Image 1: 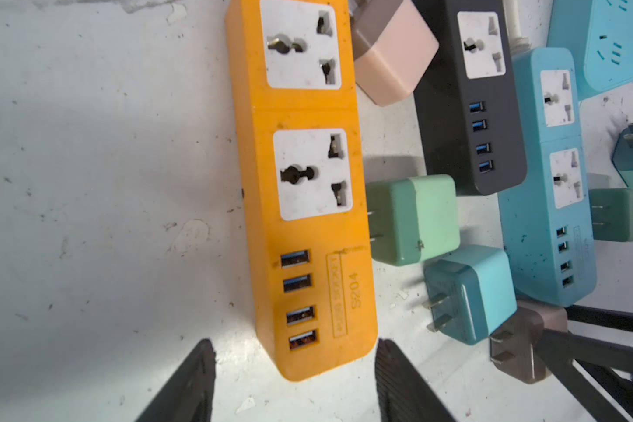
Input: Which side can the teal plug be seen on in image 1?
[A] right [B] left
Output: A
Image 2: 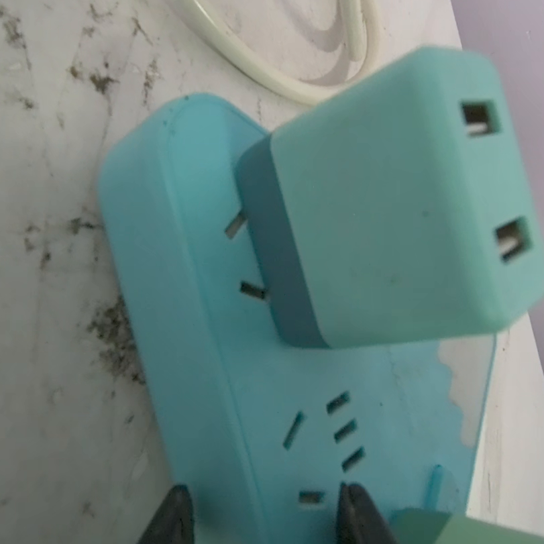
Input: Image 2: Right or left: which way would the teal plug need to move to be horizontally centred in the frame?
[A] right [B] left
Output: B
